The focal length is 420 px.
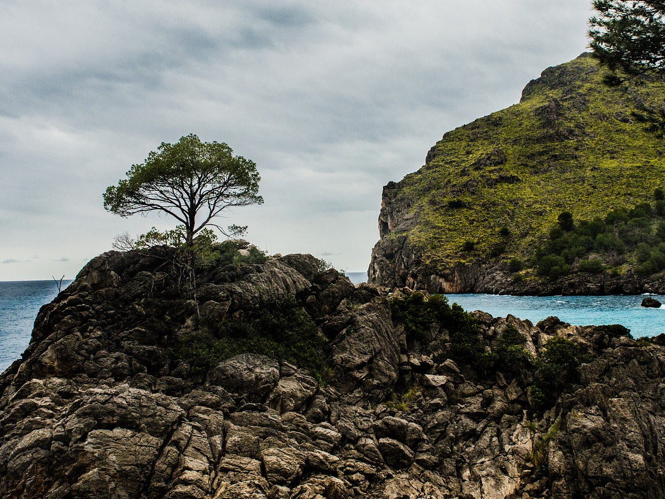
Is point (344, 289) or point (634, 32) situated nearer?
point (634, 32)

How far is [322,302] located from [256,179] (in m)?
11.4

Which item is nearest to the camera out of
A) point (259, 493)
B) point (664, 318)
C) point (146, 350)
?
point (259, 493)

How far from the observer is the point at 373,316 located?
26991 mm

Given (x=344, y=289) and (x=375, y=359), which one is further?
(x=344, y=289)

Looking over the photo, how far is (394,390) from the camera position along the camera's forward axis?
79.3 feet

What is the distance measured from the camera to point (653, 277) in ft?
238

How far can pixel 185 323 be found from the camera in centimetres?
2418

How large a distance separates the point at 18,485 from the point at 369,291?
21.6 meters

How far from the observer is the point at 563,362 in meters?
23.9

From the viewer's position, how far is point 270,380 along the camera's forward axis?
20.9m

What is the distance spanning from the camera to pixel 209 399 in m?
18.9

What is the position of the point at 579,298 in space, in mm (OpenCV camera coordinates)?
(42994, 8612, 71143)

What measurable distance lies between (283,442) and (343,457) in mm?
2809

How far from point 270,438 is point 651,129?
20151 mm

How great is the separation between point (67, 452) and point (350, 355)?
14.2m

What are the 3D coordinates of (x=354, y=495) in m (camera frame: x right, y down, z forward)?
(0.89, 9.72, 16.43)

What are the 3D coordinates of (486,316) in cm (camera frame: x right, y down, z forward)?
(1128, 491, 3010)

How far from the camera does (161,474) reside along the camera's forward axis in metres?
15.1

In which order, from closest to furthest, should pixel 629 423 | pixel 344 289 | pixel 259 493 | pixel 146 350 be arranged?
1. pixel 259 493
2. pixel 629 423
3. pixel 146 350
4. pixel 344 289

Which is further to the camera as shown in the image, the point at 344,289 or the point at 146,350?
the point at 344,289

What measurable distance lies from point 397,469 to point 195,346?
38.8 ft

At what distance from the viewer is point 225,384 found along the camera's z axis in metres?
20.4
